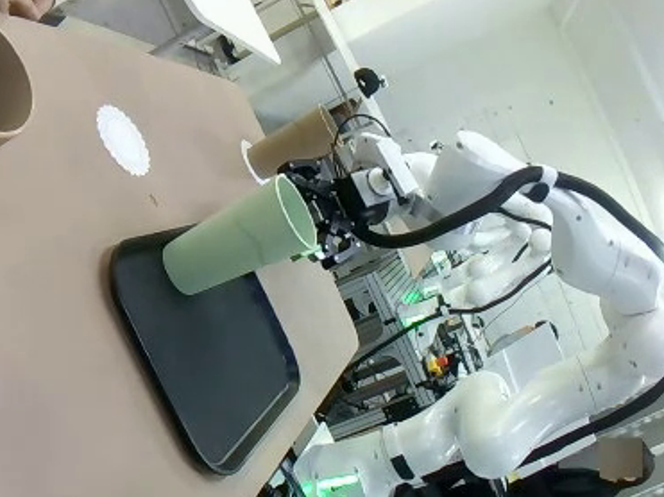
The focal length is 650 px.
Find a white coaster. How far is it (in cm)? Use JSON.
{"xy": [122, 138], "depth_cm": 72.7}
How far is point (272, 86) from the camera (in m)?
3.906
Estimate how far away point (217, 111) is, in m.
1.066
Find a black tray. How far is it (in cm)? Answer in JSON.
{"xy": [213, 347], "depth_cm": 74.0}
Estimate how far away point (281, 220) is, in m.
0.639
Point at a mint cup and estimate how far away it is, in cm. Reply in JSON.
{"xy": [265, 227], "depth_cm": 64.7}
